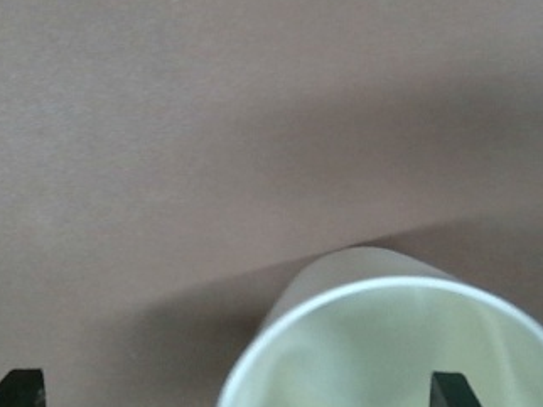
the surface at (361, 124) depth from viewpoint ... 0.21 meters
the surface at (397, 48) camera depth ... 0.20 meters
the surface at (196, 215) camera depth ... 0.21 meters
estimated 3D distance, the surface at (206, 189) to the surface at (516, 303) ... 0.11 meters
the surface at (317, 178) z distance from camera ... 0.21 meters
the surface at (516, 303) depth from viewpoint ... 0.21 meters
